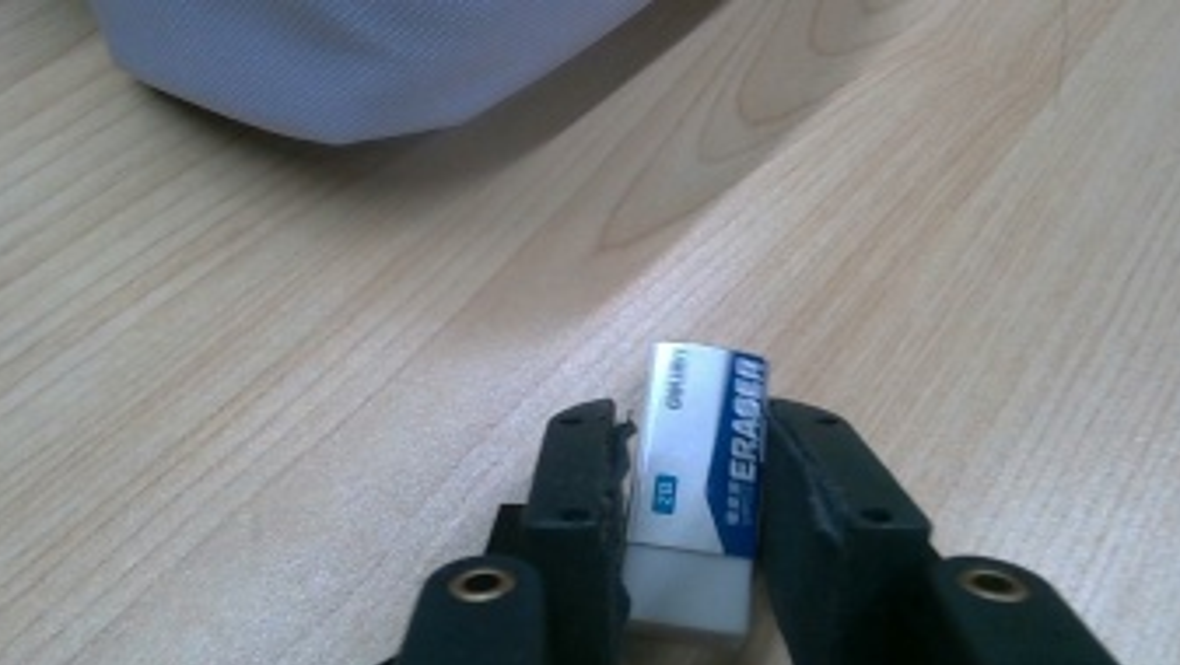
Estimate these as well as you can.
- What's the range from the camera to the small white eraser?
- That's 0.095 metres.
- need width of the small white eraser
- Somewhere near 0.015 metres.
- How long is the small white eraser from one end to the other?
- 0.036 metres or so.
